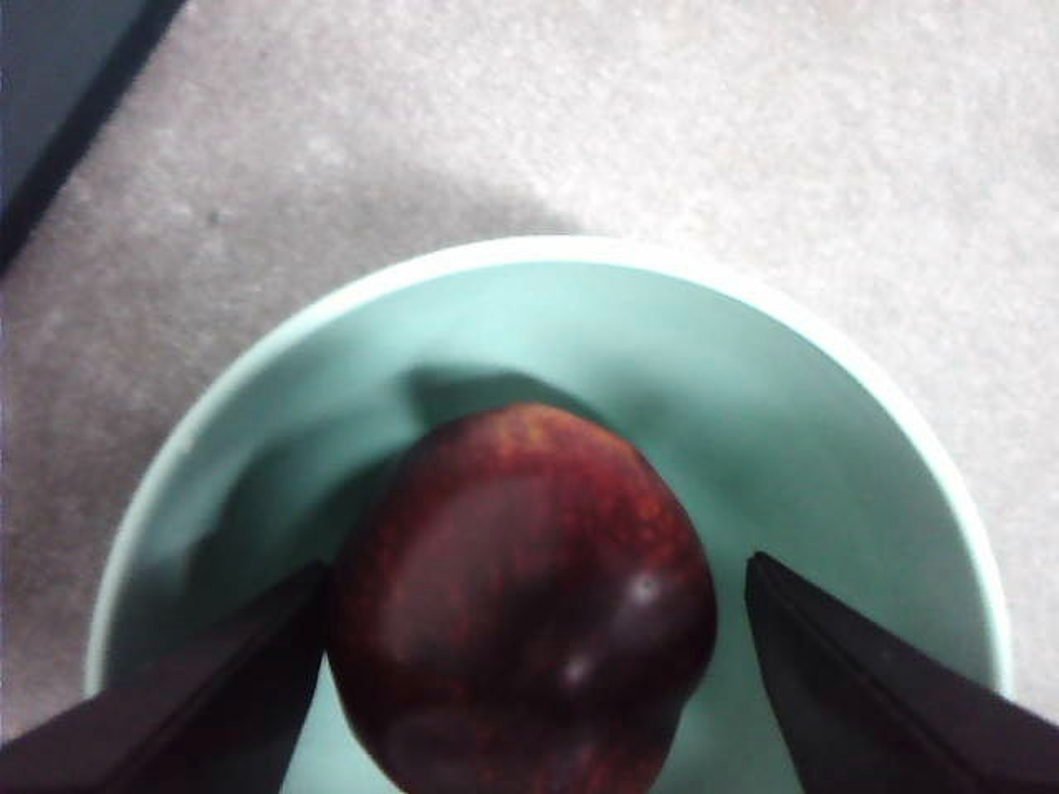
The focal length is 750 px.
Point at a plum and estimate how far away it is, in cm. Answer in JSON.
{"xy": [522, 602], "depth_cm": 9.8}
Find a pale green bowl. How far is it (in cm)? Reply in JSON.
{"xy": [546, 252], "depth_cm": 9.9}
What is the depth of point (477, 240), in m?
0.16
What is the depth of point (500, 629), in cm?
9.8
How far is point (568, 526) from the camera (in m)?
0.10
